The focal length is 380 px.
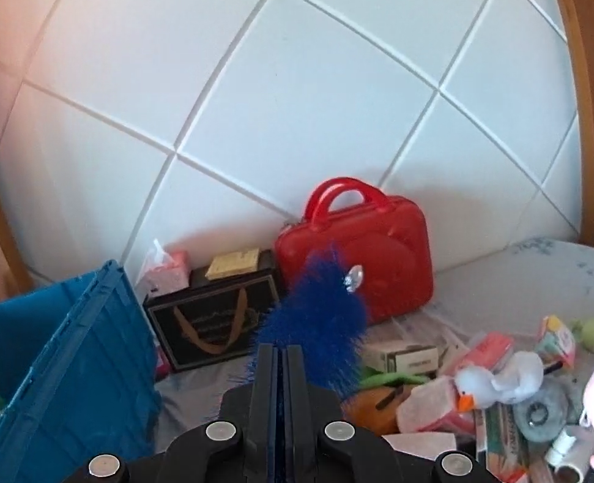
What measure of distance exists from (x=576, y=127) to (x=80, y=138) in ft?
4.346

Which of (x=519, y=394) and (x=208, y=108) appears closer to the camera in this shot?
(x=519, y=394)

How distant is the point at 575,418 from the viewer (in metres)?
0.351

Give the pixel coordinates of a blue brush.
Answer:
(319, 322)

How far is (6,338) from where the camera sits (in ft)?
1.945

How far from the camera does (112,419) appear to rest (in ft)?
1.277

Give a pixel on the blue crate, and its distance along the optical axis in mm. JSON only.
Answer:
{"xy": [0, 426], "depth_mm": 223}

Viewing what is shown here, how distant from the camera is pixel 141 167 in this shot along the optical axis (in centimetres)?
74.4

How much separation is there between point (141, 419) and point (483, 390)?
452mm

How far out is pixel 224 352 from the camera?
761 mm

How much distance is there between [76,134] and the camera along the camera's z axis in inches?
27.33

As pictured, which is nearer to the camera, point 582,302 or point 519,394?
point 519,394

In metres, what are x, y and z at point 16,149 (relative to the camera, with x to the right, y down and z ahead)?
(-0.644, -0.221, 0.673)

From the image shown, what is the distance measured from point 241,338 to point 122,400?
0.346m

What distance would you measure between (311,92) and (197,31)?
10.74 inches

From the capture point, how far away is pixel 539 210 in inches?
36.55

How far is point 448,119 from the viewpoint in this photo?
80.8cm

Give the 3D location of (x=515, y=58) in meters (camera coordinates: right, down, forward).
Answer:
(0.571, -0.479, 0.776)

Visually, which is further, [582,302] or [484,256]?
[484,256]
